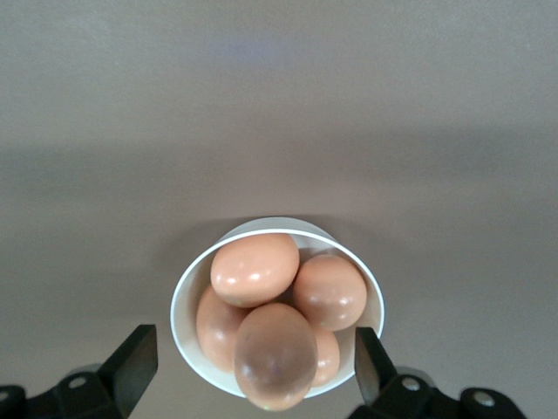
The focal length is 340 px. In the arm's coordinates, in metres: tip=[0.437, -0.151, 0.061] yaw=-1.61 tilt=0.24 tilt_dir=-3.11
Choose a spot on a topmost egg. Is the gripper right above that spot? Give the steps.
Topmost egg: at (275, 355)
Spot straight below the gripper: (258, 333)
Error right in the image ≈ 0.007 m
Error up in the image ≈ -0.006 m
Image right, in the arm's axes = (cos(yaw), sin(yaw)) = (cos(-1.61), sin(-1.61)) = (-0.039, -0.999)
Image up, in the arm's axes = (-sin(yaw), cos(yaw)) = (0.999, -0.039)
Move = error right · image right + error up · image up = 0.007 · (-0.039, -0.999) + (-0.006) · (0.999, -0.039) = (-0.006, -0.007) m
New position = tip + move = (0.437, -0.151) + (-0.006, -0.007) = (0.431, -0.158) m
Distance to move = √((-0.006)² + (-0.007)²) = 0.009 m
Lined up (within 0.02 m)? 0.009 < 0.02, so yes
